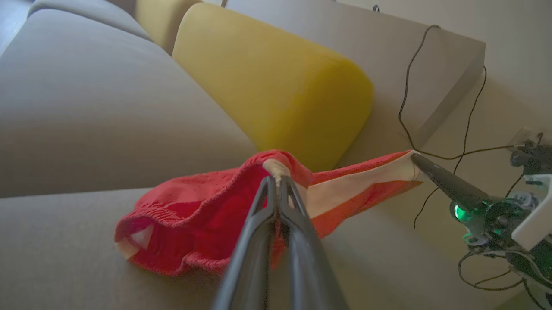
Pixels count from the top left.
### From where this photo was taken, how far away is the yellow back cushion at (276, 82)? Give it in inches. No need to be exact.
About 25 in

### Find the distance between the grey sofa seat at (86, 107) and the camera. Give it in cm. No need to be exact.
About 38 cm

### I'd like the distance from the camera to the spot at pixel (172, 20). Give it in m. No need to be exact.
About 1.22 m

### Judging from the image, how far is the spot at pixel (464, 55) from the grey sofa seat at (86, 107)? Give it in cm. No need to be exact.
About 94 cm

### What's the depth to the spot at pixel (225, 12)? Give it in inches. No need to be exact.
About 37 in

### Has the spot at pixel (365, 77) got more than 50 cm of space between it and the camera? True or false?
True

